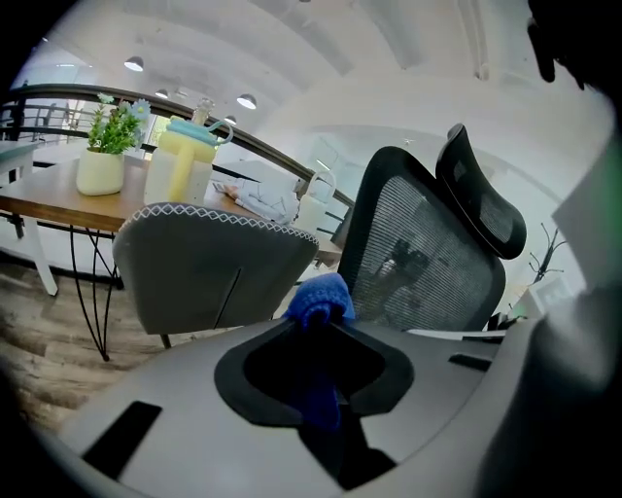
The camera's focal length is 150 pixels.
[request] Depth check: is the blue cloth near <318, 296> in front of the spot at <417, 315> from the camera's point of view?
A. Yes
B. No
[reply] A. Yes
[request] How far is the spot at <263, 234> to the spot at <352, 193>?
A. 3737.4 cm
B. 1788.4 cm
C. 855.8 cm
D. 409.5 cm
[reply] D. 409.5 cm
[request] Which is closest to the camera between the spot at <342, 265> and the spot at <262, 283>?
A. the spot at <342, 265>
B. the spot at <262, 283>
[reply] A. the spot at <342, 265>
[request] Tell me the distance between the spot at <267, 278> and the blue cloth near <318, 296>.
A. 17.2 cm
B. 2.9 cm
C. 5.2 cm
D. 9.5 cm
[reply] A. 17.2 cm
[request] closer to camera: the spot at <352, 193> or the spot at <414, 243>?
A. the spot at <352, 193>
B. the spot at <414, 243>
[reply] B. the spot at <414, 243>
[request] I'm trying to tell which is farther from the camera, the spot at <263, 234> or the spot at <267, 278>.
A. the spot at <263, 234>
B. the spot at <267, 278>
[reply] B. the spot at <267, 278>
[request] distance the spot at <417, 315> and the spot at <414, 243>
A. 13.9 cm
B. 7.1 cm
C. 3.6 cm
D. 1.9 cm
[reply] A. 13.9 cm
